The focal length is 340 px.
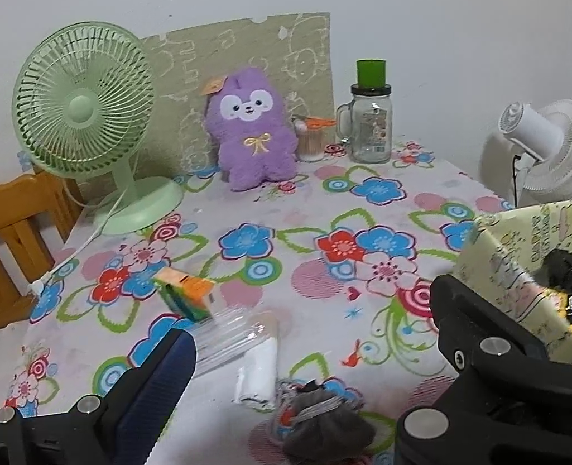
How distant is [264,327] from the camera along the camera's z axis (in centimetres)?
29.8

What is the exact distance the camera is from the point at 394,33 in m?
0.617

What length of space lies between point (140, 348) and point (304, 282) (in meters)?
0.188

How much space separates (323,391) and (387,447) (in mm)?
65

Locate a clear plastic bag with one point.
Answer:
[229, 336]

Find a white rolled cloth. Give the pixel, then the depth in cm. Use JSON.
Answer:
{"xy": [259, 372], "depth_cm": 26.1}

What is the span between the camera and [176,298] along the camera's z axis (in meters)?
0.315

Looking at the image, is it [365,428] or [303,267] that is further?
[303,267]

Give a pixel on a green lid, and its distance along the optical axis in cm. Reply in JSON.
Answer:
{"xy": [371, 73], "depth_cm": 52.8}

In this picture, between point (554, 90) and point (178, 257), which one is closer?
point (178, 257)

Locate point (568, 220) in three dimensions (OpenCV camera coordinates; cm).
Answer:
(28.4, -1.3, 26.2)

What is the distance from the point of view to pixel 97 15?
1.545 ft

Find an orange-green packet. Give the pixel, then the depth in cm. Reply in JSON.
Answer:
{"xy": [187, 288], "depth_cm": 30.1}

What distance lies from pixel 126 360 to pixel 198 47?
533 mm

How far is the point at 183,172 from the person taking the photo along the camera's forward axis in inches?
26.77

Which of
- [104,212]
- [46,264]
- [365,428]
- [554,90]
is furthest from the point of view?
[554,90]

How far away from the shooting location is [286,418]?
0.238m

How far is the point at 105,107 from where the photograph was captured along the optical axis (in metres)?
0.378

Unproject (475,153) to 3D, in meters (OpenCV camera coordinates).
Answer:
(0.514, -0.220, 0.822)

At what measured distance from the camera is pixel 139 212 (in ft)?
1.701

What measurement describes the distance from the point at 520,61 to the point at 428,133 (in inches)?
14.78

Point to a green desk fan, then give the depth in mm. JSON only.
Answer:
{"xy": [83, 96], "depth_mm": 352}

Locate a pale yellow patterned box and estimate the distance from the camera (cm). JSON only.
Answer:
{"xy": [502, 252], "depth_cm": 21.4}
